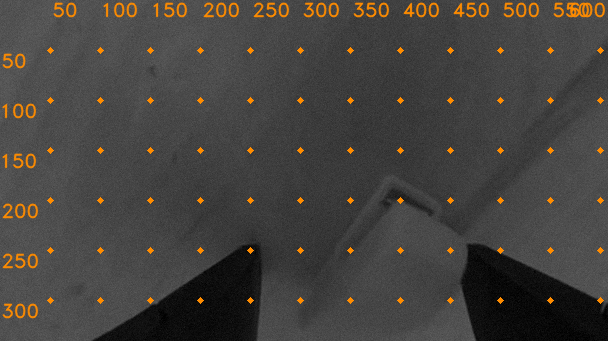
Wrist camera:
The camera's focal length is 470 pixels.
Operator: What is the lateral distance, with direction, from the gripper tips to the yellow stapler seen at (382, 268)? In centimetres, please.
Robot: 0.4 cm to the right
